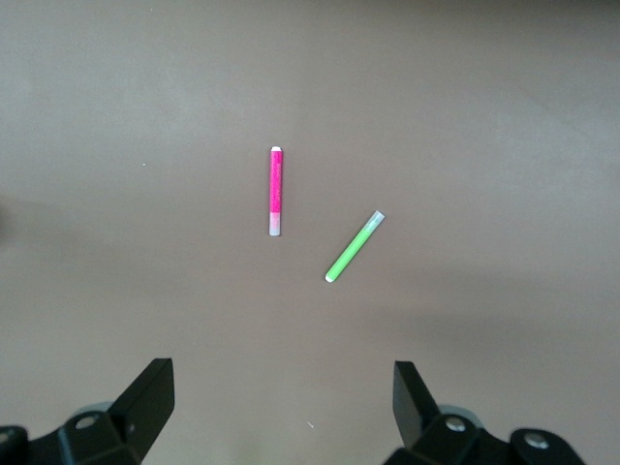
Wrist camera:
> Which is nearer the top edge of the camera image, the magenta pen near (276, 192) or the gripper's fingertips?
the magenta pen near (276, 192)
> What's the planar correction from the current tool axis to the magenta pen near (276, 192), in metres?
0.039 metres to the left / 0.075 metres up
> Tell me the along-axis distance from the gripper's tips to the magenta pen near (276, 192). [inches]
16.3 inches
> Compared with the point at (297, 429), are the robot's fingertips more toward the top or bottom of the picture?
top
